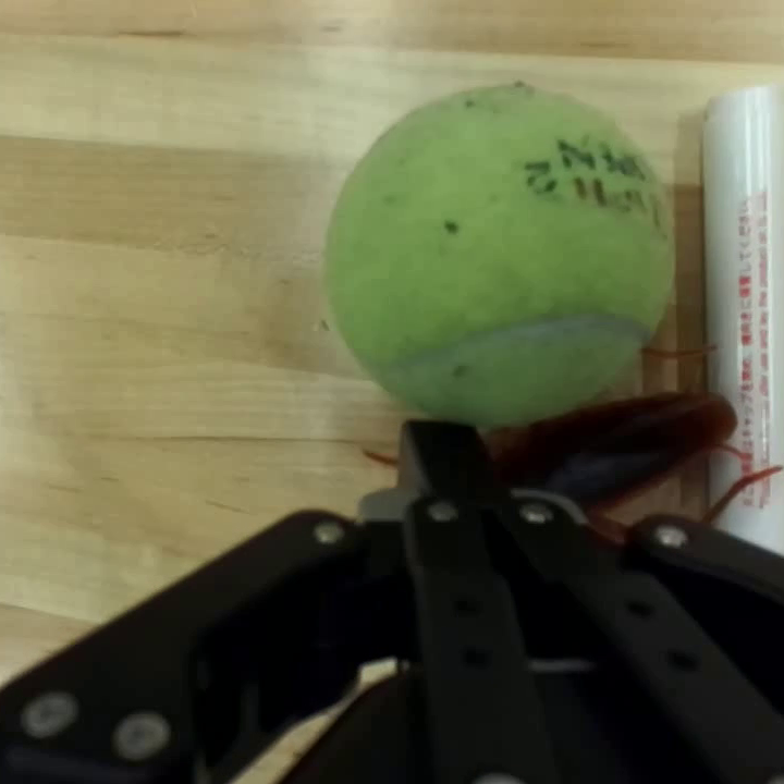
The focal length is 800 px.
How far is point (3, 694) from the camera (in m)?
0.086
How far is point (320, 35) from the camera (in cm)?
19.1
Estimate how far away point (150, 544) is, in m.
0.219
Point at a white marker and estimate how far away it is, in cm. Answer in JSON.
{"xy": [745, 262], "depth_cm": 16.1}
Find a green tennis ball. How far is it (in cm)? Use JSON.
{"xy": [498, 252], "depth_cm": 12.5}
